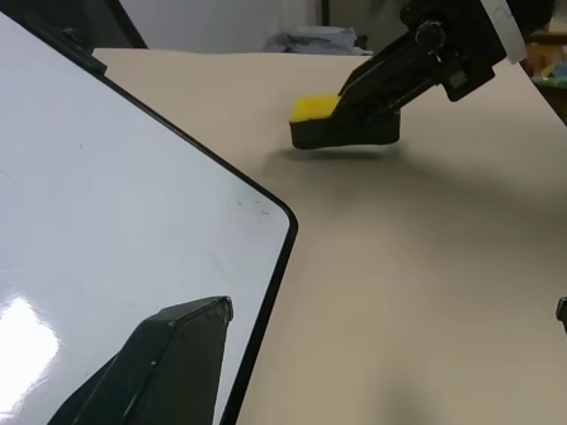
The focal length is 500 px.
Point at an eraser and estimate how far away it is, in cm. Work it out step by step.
Position in the image: (317, 107)
Endpoints: (292, 110), (335, 106)
Span in the image = sqrt((335 - 292)^2 + (110 - 106)^2) = 43 px
Actual span: about 2.8 cm
Depth = focal length * actual span / span in the image = 500 * 2.8 / 43 = 32.6 cm
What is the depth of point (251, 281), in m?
0.189
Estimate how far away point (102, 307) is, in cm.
13.5
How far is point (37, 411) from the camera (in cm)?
10.9
